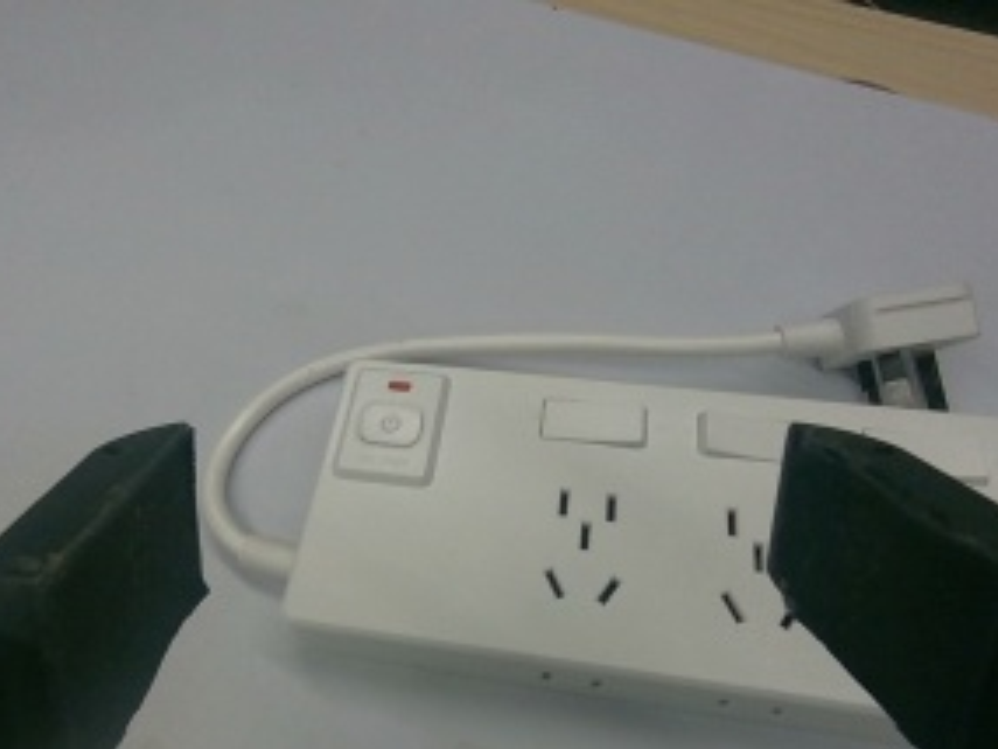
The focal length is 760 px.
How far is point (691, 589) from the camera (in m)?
0.190
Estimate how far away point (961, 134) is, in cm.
29.8
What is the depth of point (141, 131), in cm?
35.2
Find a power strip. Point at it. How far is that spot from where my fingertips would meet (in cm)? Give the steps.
Where the fingertips would meet: at (475, 477), depth ≈ 11.2 cm
Power strip: at (534, 551), depth ≈ 19.9 cm
Forward = object depth - fingertip depth = 19.9 - 11.2 = 8.7 cm
Right of the fingertips ≈ 2.3 cm
Down from the fingertips ≈ 2.6 cm
Distance = √(forward² + right² + down²) = √(8.7² + 2.3² + 2.6²) = 9.4 cm
